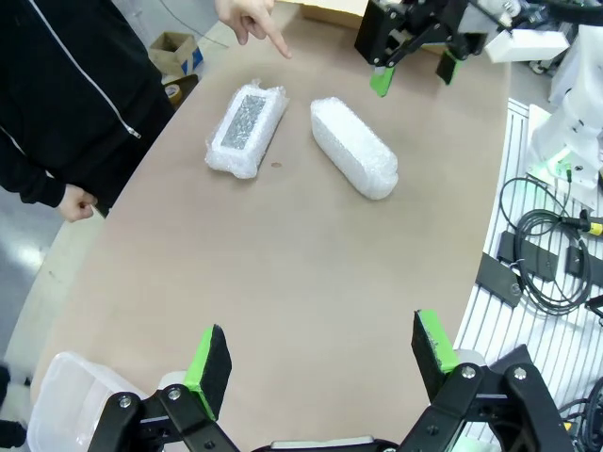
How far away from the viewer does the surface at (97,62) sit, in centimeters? Looks like 49.1 cm.
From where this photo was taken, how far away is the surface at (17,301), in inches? It's about 55.4 in away.
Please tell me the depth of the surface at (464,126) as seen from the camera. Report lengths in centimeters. Depth: 55.2 cm.
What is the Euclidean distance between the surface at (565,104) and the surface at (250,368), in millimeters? Just about 795 mm.
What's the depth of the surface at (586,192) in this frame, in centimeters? The camera is 61.8 cm from the surface at (586,192).
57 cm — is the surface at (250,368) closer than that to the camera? yes
